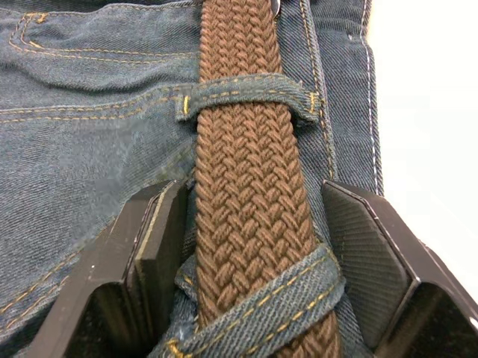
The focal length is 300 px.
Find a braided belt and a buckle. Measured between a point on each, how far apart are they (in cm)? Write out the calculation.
Braided belt: pixel (255, 219), depth ~ 7.3 cm
Buckle: pixel (110, 311), depth ~ 5.5 cm
Gap in the image plane ~ 3.2 cm
Depth gap = 7.3 - 5.5 = 1.8 cm
Total distance = sqrt(gap in the image plane**2 + depth gap**2) = sqrt(3.2**2 + 1.8**2) = 3.7 cm
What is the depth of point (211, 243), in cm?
7.2
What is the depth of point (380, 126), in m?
0.109
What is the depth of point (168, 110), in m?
0.106
